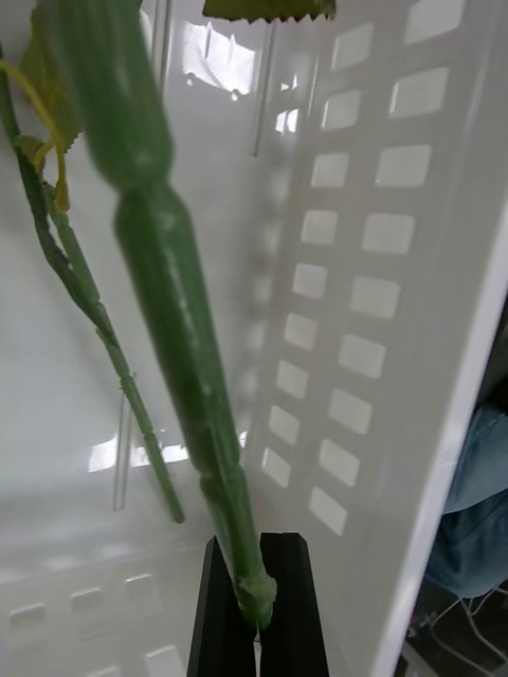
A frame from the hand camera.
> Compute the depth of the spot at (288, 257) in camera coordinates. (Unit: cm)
Somewhere near 21 centimeters.
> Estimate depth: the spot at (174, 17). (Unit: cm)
About 16 centimeters.
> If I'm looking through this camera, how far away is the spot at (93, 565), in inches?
About 8 inches.
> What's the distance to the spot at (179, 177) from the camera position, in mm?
I'd estimate 181 millimeters.
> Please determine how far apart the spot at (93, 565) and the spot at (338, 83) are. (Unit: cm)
Straight line: 26 centimeters.
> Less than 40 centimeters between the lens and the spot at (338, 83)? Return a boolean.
true
